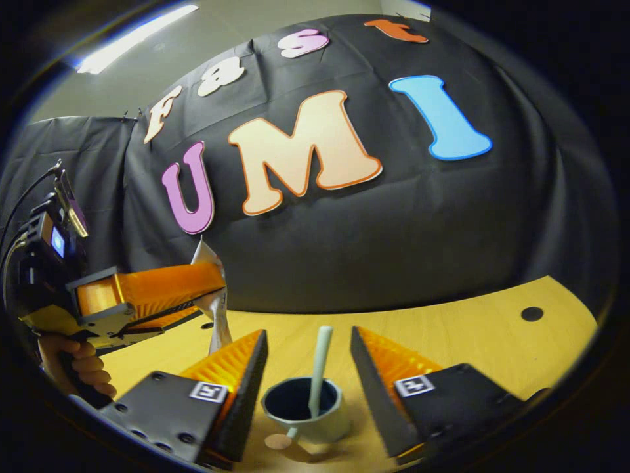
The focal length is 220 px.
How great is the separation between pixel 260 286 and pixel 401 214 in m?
0.442

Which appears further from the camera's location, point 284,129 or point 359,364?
point 284,129

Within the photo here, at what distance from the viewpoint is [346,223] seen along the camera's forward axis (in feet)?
1.554

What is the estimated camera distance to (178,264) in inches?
26.55

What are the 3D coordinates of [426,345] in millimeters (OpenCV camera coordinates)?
(179, 192, 259)

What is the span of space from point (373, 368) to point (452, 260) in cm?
40.8

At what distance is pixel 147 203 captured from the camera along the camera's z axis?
701 millimetres

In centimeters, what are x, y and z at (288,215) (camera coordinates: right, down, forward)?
(-6.6, -6.1, 52.2)

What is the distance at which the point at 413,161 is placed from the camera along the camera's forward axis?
403mm

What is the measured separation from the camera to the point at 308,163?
48.5cm

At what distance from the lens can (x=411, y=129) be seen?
0.396m

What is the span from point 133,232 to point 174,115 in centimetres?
67.5

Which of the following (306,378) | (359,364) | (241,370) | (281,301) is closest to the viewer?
(241,370)

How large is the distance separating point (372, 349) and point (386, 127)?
501 mm

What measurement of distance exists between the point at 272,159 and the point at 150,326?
1.639ft

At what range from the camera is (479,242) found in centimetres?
36.0

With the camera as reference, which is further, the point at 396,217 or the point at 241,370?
the point at 396,217

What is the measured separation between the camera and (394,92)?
39.8cm

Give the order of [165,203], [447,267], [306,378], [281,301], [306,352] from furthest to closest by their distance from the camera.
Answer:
[165,203], [281,301], [447,267], [306,352], [306,378]

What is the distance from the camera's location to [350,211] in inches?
18.40

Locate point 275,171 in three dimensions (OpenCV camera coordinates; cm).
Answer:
(-9.8, -18.9, 51.4)

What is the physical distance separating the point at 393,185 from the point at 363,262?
0.675 feet

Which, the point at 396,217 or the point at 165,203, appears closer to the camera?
the point at 396,217
